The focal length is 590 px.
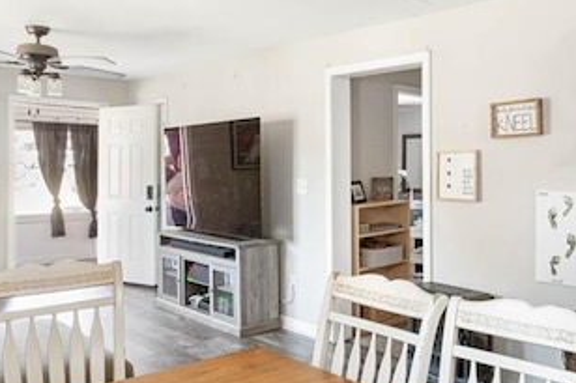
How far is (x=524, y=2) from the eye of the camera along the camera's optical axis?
10.2 feet

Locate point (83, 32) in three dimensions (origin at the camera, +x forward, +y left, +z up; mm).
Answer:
(4503, 1458, 1163)

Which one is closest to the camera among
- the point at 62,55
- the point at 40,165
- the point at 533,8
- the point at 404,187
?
the point at 533,8

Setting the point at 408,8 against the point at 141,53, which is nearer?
the point at 408,8

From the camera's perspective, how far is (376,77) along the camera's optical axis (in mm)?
5209

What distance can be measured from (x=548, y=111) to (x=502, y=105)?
0.92 ft

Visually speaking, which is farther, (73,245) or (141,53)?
(73,245)

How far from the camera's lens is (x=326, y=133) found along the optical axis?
4.47 metres

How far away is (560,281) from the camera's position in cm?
297

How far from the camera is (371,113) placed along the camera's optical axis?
5180mm

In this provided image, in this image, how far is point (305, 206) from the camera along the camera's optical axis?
15.6 feet

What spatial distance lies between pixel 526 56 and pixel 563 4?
13.1 inches

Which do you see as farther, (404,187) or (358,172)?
(404,187)

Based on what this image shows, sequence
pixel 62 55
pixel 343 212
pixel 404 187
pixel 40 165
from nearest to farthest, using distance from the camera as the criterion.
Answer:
pixel 343 212 < pixel 62 55 < pixel 404 187 < pixel 40 165

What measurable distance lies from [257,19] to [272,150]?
4.34ft

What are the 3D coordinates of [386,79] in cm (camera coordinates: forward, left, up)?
(528, -91, 103)

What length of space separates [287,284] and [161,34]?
218 centimetres

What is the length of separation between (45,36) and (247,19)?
5.08 feet

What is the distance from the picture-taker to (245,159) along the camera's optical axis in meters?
4.93

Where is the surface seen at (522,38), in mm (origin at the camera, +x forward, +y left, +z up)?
(3128, -1317, 860)

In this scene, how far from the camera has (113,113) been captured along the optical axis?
6.65 meters

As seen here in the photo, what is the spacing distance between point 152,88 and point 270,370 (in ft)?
17.4

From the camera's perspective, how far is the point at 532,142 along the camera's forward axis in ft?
10.2
